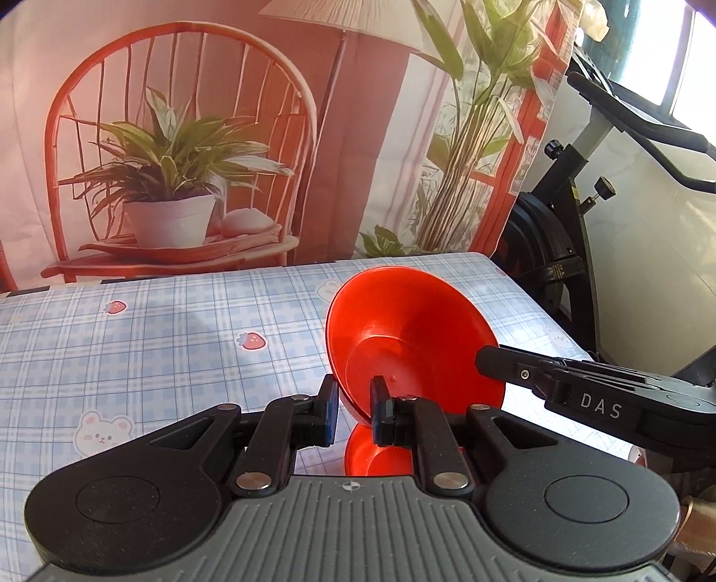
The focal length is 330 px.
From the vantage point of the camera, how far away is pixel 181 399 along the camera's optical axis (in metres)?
0.28

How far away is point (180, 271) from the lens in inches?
19.52

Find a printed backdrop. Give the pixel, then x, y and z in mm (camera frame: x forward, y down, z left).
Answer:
(224, 134), at (392, -227, 172)

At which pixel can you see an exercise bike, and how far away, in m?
(584, 206), 0.636 m

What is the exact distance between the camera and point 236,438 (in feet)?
0.28

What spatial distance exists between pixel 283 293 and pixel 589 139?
2.516 ft

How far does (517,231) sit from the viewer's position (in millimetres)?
817

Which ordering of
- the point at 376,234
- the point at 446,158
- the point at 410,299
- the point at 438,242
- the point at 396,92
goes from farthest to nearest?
the point at 438,242
the point at 376,234
the point at 446,158
the point at 396,92
the point at 410,299

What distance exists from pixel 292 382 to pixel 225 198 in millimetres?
304

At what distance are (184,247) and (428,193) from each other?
44.7 centimetres

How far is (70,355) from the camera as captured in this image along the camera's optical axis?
0.27 m

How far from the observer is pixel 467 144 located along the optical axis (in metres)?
0.55

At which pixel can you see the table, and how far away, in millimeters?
(157, 336), 322 millimeters

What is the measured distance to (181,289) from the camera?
38.6 cm

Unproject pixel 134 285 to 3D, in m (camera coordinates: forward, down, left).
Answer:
(0.373, -0.022, 0.285)

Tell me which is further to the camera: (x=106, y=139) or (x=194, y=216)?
(x=194, y=216)

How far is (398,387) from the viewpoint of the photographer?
201mm

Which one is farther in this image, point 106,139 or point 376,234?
point 376,234

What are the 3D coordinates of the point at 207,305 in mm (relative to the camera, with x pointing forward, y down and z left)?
(375, 5, 171)

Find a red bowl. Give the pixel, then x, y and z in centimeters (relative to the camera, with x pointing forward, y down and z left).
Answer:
(412,331), at (22.2, 2.0, -4.1)

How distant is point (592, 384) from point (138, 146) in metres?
0.51
